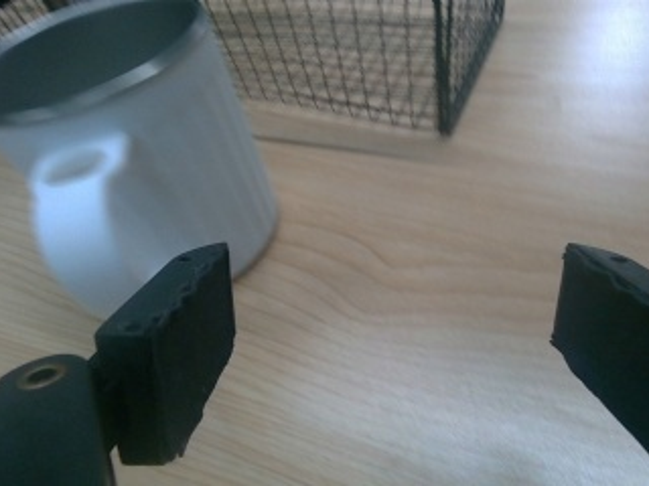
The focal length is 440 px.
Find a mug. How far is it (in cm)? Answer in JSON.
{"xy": [98, 98], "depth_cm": 12.4}
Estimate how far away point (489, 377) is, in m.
0.16
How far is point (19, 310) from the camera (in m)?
0.22
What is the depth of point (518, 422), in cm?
14.8
